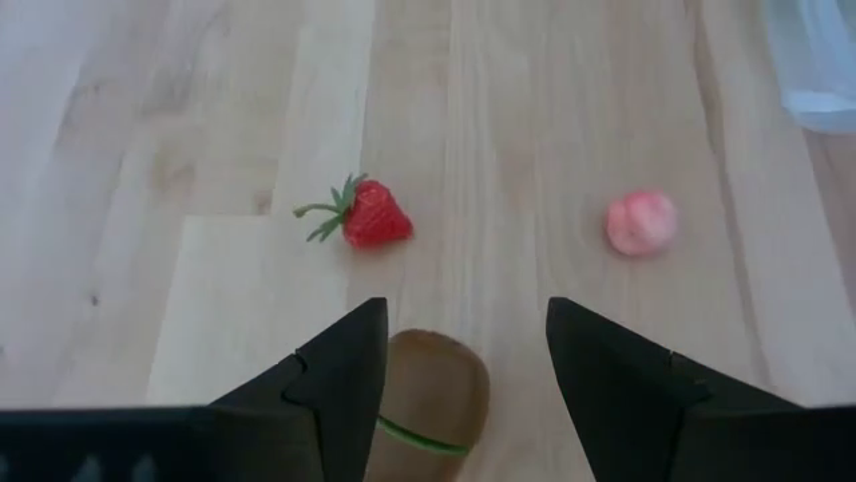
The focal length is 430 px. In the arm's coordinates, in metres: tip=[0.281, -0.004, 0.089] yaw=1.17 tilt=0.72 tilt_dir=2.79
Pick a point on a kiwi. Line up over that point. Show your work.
Kiwi: at (427, 400)
Spot straight below the gripper: (467, 352)
Gap right in the image ≈ -0.015 m
Gap up in the image ≈ -0.017 m
Image right, in the arm's axes = (cos(yaw), sin(yaw)) = (cos(1.17), sin(1.17)) = (0.390, 0.921)
Image up, in the arm's axes = (-sin(yaw), cos(yaw)) = (-0.921, 0.390)
Move = gap right * image right + gap up * image up = -0.015 * (0.390, 0.921) + (-0.017) * (-0.921, 0.390) = (0.010, -0.020) m
Goal = tip + move = (0.281, -0.004) + (0.010, -0.020) = (0.291, -0.024) m
Distance to move = sqrt(0.010^2 + (-0.020)^2) = 0.022 m
Lined up before the move (within 0.02 m)? 0.022 >= 0.02, so no
